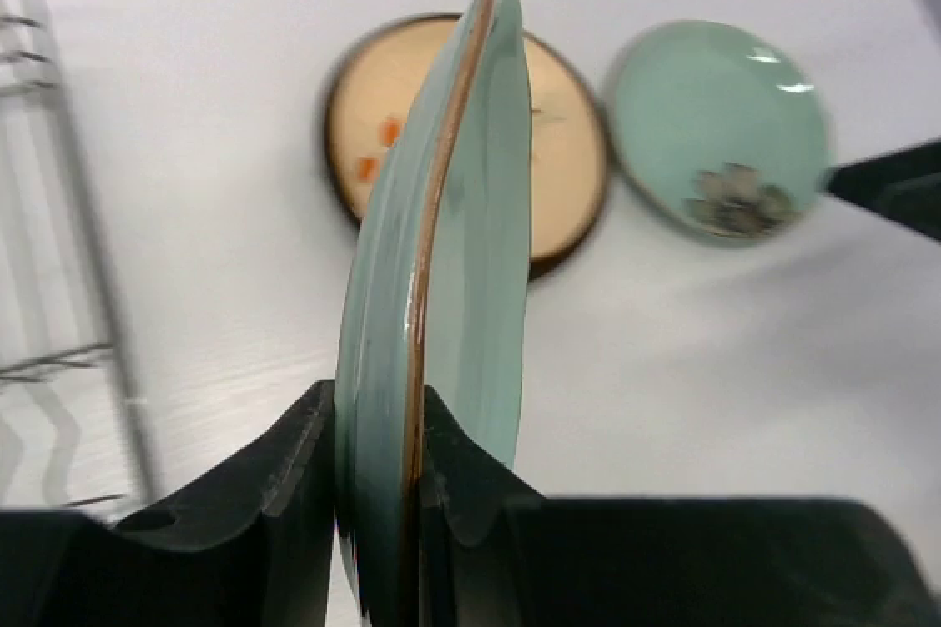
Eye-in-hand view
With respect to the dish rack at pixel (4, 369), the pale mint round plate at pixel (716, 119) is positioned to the right in the frame.
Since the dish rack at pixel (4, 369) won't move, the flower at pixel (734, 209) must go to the left in the image to meet it.
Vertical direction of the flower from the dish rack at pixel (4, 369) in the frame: up
